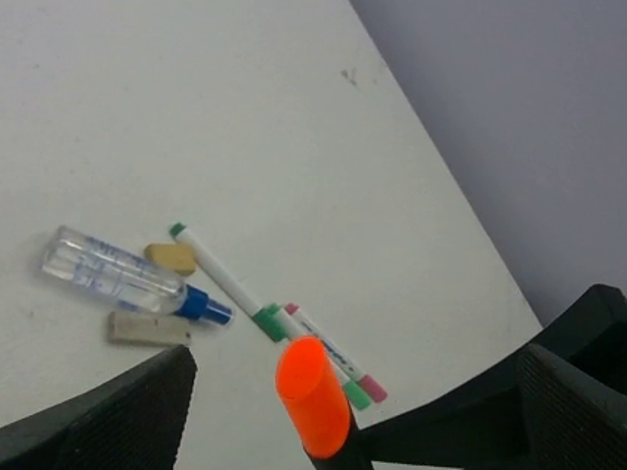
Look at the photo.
For the orange cap near [309, 392], is its width over 0.73 cm? Yes or no? -> Yes.
wondering how long the orange cap near [309, 392] is -> About 3.8 cm.
How long would a straight line from the orange cap near [309, 392] to the pink marker near [349, 367] be? -> About 33.6 cm.
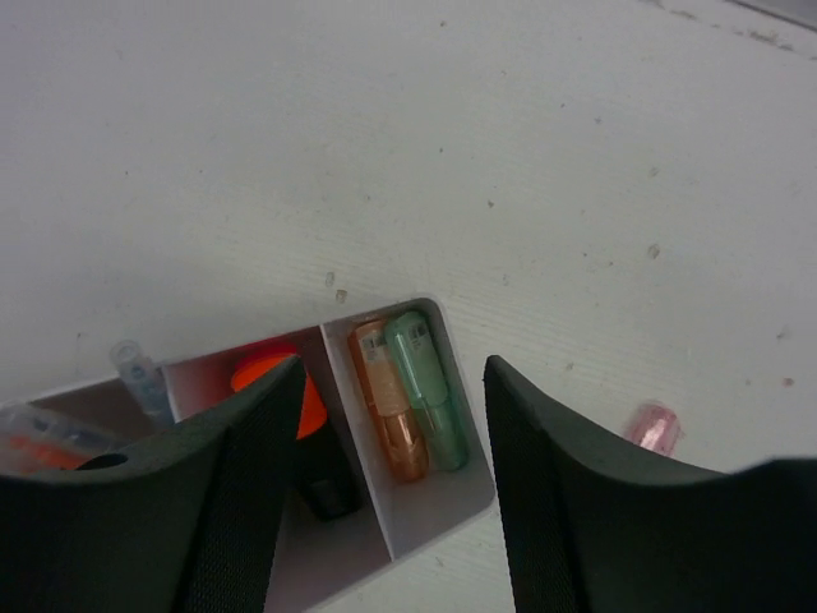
For the translucent green marker near [410, 341], is its width over 4 cm? Yes or no? -> No.
How long would a straight line from the orange cap near [315, 418] to the translucent green marker near [410, 341] be? -> About 5.0 cm.
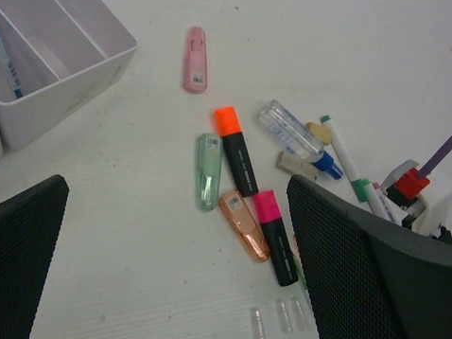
How long would a straight line from the pink cap near [266, 205] to the orange cap near [228, 125] be? -> About 9.9 cm.
